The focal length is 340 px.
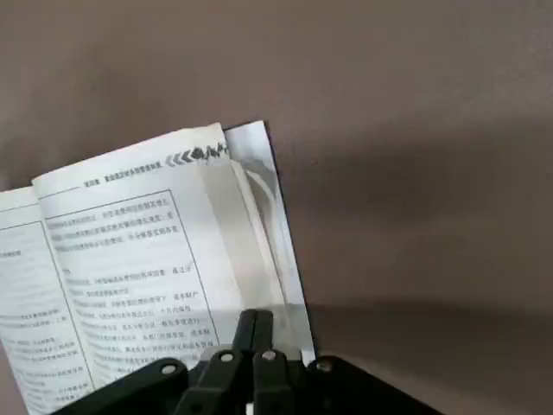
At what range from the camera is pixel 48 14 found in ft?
0.65

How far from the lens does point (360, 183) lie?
4.95 inches

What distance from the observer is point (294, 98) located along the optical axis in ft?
0.43

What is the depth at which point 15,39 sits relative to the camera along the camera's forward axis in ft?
0.73

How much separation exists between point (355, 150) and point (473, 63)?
0.04 metres

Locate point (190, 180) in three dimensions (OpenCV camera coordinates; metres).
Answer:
(-0.039, -0.013, 0.149)

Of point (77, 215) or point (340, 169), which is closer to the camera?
point (340, 169)

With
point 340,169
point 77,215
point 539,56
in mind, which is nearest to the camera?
point 539,56

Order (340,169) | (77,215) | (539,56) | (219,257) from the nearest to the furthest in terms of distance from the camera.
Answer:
1. (539,56)
2. (340,169)
3. (219,257)
4. (77,215)

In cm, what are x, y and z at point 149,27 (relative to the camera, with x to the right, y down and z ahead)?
(-6.3, -8.8, 16.1)

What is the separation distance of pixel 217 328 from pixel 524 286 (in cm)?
12.5

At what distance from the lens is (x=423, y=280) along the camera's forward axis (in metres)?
0.12

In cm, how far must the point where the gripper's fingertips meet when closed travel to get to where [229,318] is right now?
1.4

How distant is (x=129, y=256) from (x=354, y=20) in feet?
0.48

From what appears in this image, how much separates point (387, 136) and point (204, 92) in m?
0.09

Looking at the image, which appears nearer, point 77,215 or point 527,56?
point 527,56

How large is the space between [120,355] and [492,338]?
185 mm

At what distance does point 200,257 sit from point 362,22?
4.52 inches

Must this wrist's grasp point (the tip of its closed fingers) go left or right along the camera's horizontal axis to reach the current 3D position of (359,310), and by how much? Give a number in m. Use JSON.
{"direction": "right", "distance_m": 0.042}

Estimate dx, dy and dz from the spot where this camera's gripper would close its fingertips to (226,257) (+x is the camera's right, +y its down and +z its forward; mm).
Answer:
(-14, -33, -6)

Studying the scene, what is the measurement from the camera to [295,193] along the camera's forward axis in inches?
5.54

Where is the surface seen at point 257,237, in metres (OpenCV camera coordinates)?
(-0.009, 0.012, 0.144)

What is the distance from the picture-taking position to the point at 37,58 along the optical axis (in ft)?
0.71

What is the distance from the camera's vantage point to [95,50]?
7.30 inches

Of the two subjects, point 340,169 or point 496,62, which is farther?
point 340,169

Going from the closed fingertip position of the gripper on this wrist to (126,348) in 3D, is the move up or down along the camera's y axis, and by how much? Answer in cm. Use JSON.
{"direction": "down", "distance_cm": 2.4}

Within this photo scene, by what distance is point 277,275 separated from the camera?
0.483ft
